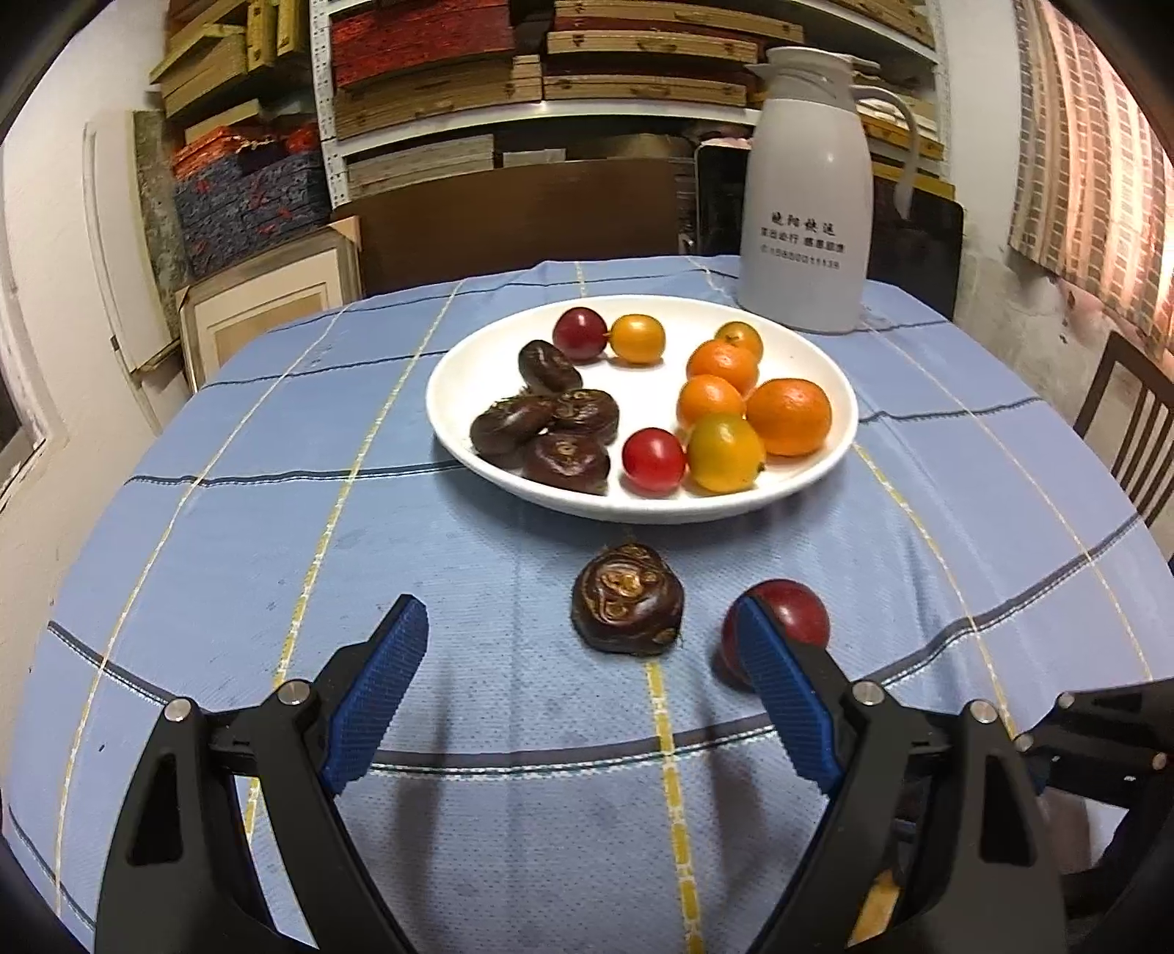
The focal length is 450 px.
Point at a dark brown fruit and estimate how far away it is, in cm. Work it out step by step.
Location: (626, 598)
Endpoints: (572, 592), (683, 603)
Size in pixels = √((683 - 572)² + (603 - 592)²) = 112 px
Physical size ≈ 4.0 cm
Depth = focal length · physical size / size in pixels = 450 · 4.0 / 112 = 16.1 cm
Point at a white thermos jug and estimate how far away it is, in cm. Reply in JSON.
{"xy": [803, 190], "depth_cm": 30.6}
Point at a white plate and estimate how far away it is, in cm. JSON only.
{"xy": [821, 468], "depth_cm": 17.6}
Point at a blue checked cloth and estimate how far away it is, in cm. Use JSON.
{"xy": [294, 453], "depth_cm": 27.3}
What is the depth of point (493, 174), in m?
0.91
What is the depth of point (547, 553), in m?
0.20
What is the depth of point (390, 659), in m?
0.09
